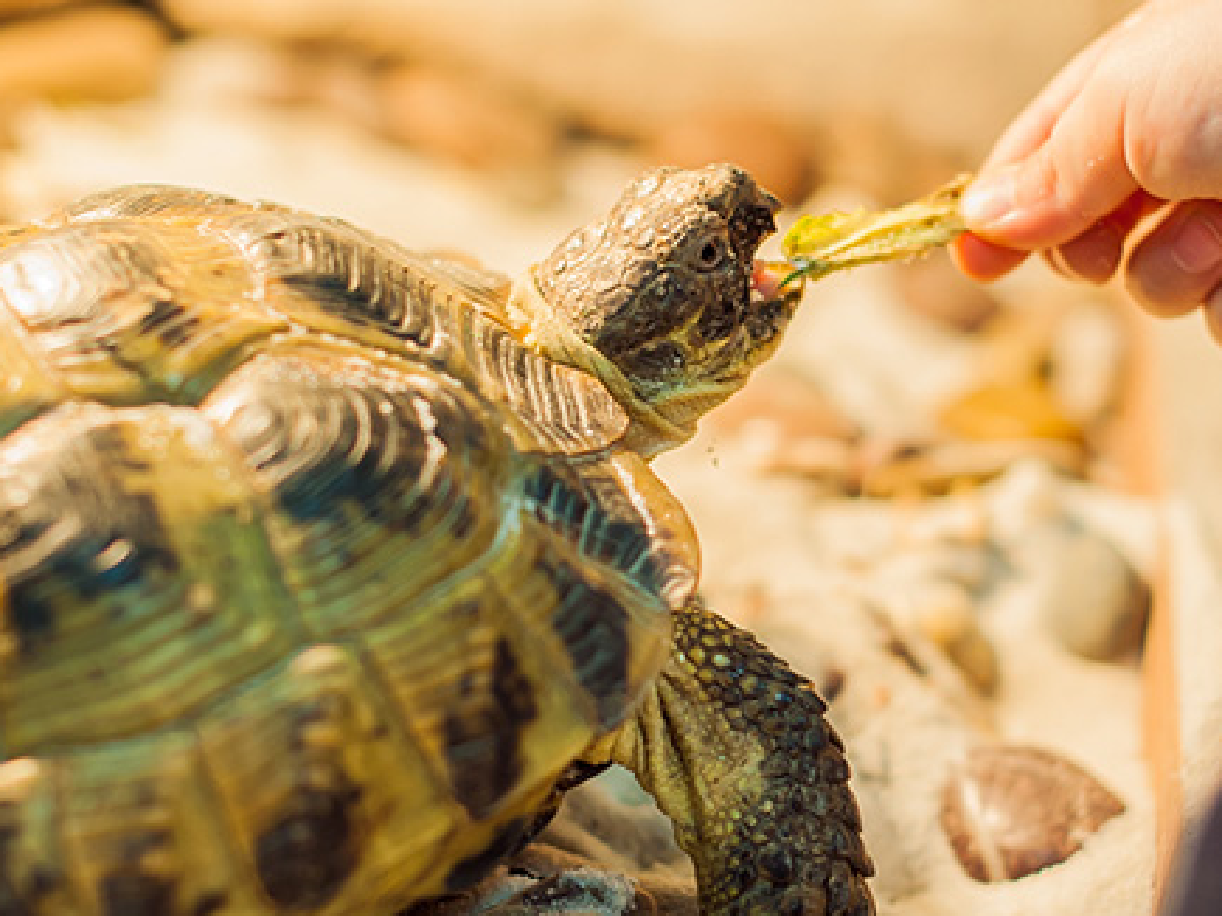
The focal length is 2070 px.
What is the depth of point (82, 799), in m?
0.16
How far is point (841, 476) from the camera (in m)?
0.30
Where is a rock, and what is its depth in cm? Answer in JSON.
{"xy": [967, 465], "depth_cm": 30.7}
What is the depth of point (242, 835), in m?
0.16
